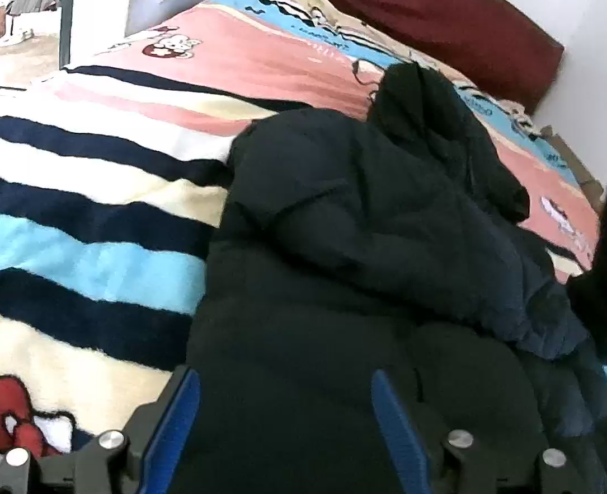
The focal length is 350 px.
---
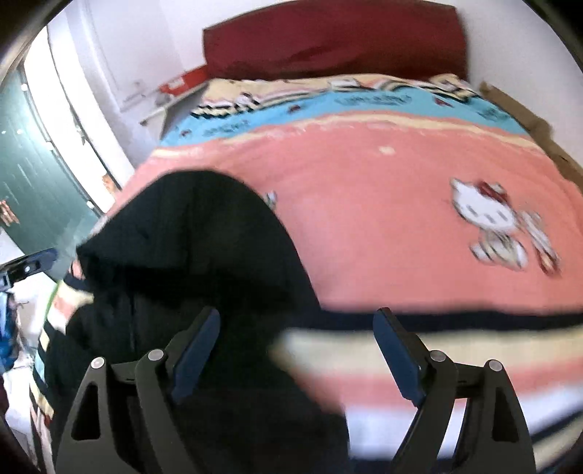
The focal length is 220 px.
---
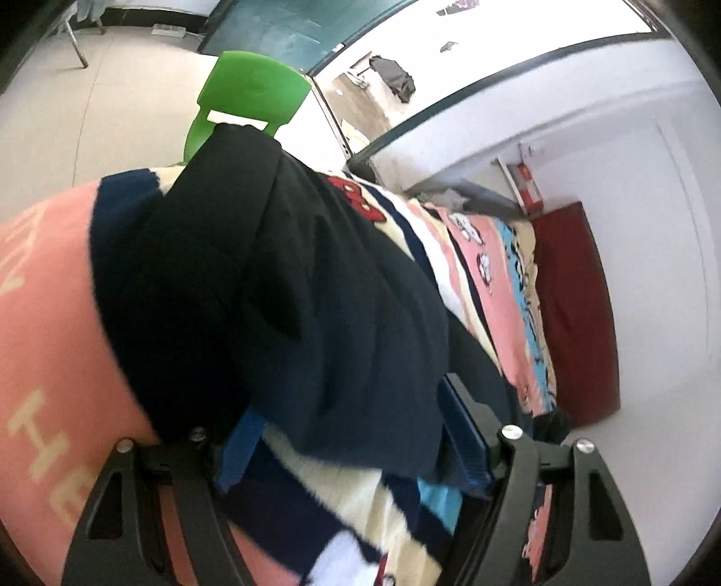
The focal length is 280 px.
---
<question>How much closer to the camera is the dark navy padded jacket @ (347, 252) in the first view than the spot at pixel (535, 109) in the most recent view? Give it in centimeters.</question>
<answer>49.1cm</answer>
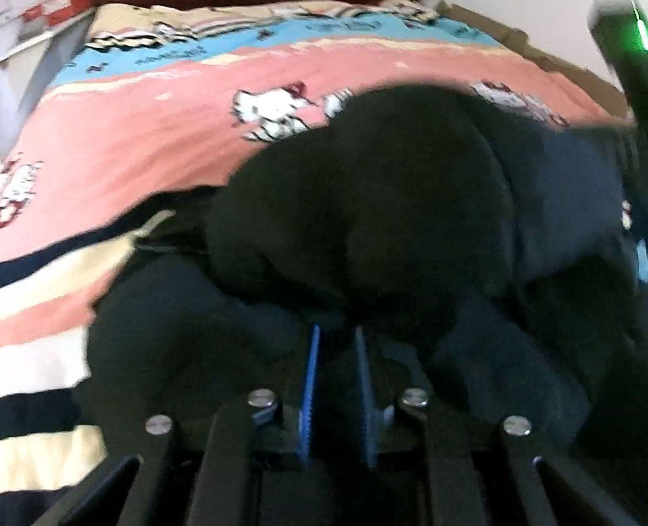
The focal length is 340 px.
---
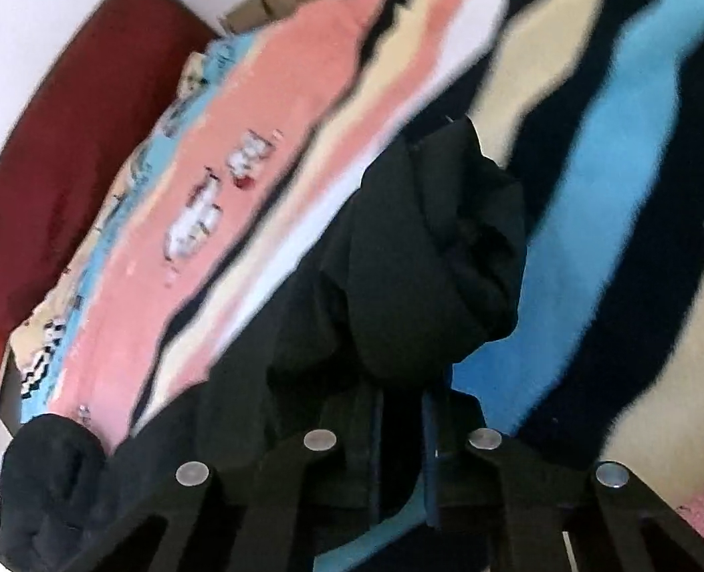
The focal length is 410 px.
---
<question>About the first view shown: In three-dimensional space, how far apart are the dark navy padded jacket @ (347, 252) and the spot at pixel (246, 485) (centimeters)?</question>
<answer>About 15.5cm</answer>
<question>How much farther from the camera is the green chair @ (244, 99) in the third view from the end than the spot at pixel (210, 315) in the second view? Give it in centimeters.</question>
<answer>33.2cm</answer>
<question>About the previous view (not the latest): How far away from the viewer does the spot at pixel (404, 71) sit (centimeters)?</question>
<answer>About 66.4cm</answer>
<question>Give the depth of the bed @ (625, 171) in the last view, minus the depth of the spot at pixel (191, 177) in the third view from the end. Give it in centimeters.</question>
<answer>5.4cm</answer>
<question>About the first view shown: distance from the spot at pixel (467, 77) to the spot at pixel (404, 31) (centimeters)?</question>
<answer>About 37.6cm</answer>
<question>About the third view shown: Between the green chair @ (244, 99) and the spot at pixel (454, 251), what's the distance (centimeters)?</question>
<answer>About 52.8cm</answer>
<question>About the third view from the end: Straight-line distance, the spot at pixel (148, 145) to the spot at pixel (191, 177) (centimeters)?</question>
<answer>About 72.3cm</answer>
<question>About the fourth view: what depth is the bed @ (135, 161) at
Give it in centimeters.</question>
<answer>About 36.7cm</answer>
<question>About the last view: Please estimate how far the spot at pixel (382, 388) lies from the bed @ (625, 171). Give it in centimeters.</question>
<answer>About 12.5cm</answer>
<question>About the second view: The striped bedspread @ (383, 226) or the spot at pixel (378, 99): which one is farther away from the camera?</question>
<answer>The spot at pixel (378, 99)</answer>
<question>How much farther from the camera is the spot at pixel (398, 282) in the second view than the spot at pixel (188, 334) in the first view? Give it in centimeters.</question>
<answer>7.3cm</answer>
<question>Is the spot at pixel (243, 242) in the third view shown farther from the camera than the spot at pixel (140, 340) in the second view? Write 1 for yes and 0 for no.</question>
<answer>0</answer>
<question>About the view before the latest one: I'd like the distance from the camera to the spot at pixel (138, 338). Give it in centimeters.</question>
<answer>About 15.1cm</answer>
